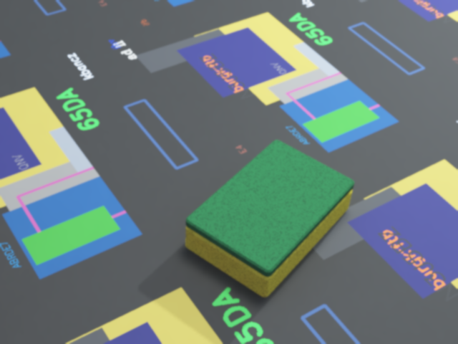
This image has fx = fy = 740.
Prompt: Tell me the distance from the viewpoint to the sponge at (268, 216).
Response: Approximately 0.431 m.

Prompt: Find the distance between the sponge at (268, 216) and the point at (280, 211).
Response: Approximately 0.008 m.

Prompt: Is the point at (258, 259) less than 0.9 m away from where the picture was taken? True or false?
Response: True.

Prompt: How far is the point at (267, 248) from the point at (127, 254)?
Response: Approximately 0.085 m.

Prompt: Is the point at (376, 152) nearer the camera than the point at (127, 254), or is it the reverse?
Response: The point at (127, 254).

